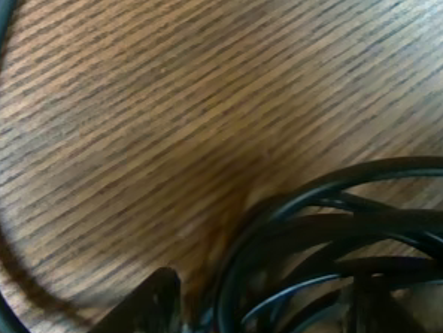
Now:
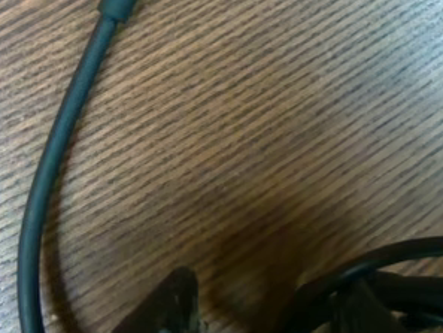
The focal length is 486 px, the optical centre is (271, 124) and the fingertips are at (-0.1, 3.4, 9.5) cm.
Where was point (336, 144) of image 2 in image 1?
[287, 76]
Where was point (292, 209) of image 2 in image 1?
[242, 143]
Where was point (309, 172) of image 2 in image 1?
[259, 104]
